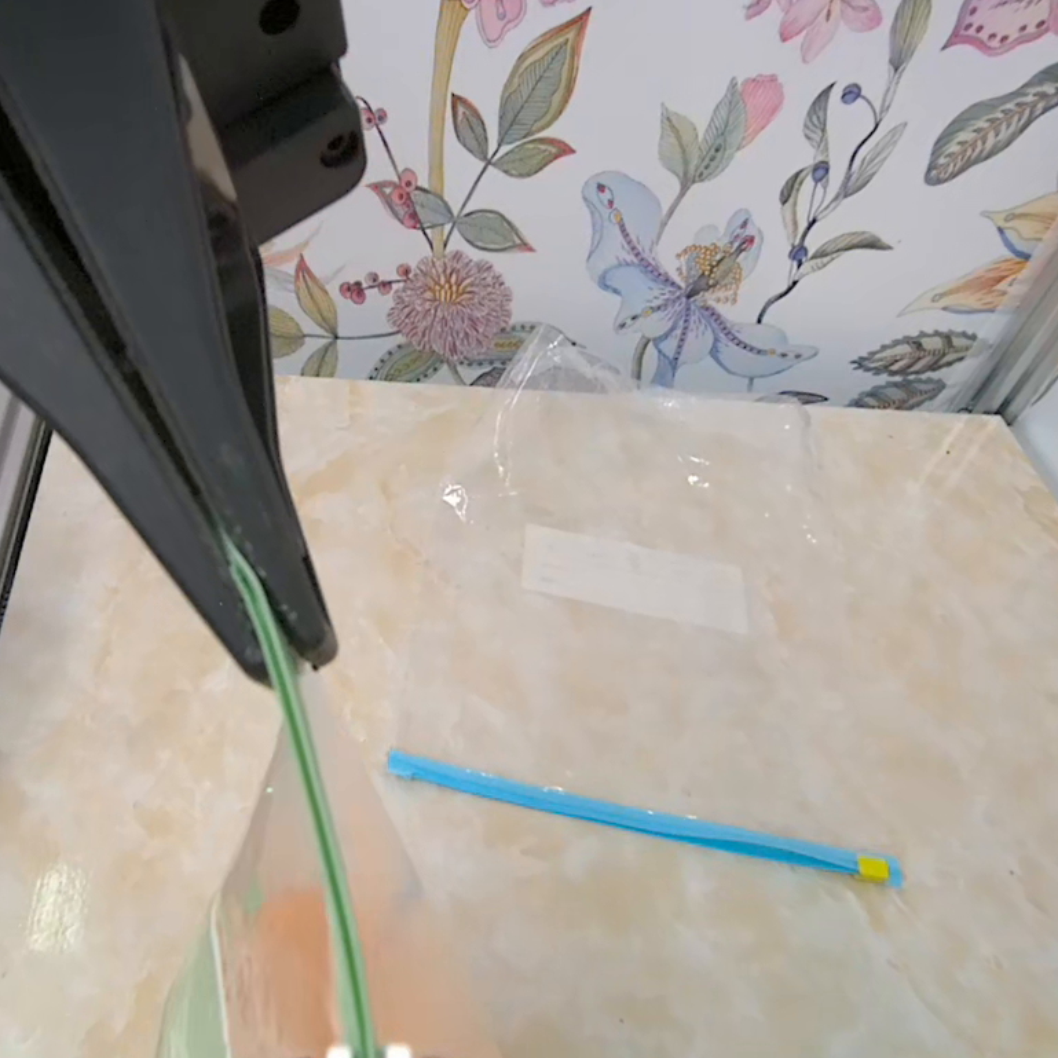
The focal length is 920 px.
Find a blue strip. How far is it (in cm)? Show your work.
Pixel: (771, 848)
Edge pixels: (386, 763), (858, 866)
Size in pixels = √((858 - 386)² + (866 - 763)²) = 483 px
Real size ≈ 24.2 cm
Depth = focal length · real size / size in pixels = 920 · 24.2 / 483 = 46.1 cm
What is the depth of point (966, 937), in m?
0.45
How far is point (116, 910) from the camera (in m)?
0.42
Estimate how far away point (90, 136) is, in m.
0.10
